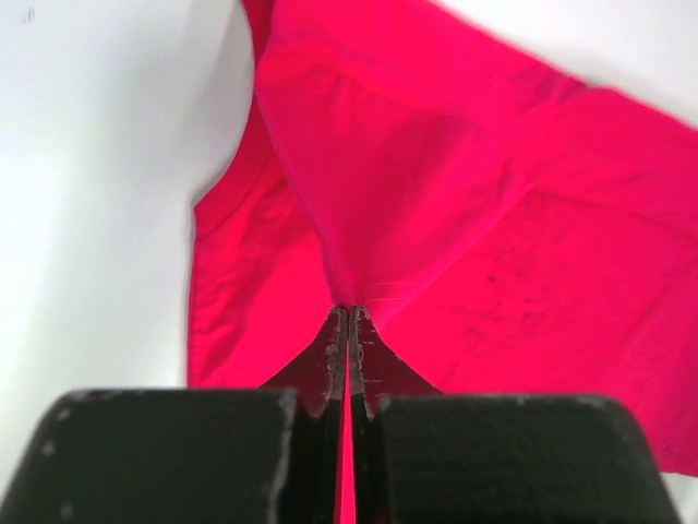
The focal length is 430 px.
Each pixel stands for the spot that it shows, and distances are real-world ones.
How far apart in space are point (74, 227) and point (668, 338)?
536 millimetres

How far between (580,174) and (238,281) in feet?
0.955

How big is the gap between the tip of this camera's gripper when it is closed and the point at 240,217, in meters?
0.144

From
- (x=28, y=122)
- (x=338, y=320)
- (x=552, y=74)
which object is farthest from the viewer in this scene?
(x=552, y=74)

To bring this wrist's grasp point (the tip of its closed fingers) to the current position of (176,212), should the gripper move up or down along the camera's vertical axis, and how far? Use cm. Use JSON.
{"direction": "up", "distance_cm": 4.9}

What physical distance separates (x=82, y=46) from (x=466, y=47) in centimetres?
24.2

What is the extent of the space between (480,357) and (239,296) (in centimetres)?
20.9

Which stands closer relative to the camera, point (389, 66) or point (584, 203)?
point (389, 66)

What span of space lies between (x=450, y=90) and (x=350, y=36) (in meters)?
0.081

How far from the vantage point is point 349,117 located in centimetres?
27.7

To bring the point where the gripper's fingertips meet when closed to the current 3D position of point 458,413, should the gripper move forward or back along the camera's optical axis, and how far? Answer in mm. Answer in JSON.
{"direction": "back", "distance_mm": 118}

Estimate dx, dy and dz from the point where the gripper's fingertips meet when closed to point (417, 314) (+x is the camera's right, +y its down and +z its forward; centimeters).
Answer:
(5.3, 2.2, 17.7)

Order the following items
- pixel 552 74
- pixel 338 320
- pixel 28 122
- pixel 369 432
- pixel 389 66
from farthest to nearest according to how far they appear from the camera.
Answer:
pixel 552 74 → pixel 389 66 → pixel 28 122 → pixel 338 320 → pixel 369 432

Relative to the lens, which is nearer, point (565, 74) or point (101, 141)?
point (101, 141)

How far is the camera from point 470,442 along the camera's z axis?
1.19 inches

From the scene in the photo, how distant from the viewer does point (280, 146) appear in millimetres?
265

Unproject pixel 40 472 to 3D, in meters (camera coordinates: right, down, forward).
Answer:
(-0.022, 0.015, 0.029)

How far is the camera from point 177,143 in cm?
25.1

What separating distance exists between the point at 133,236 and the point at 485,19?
0.283 m

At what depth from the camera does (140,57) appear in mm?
237

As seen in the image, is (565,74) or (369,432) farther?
(565,74)

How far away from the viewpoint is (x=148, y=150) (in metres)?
0.247

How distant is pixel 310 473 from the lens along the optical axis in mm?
49

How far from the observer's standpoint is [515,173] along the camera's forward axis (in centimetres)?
32.7

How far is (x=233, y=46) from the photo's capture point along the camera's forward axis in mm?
251

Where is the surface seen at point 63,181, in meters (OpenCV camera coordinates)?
(-0.163, -0.047, 0.237)

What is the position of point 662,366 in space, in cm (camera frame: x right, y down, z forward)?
(33.0, 10.8, 43.8)
